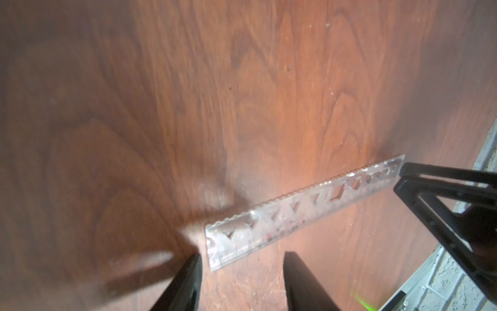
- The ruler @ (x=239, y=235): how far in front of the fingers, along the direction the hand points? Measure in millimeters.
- 14 millimeters
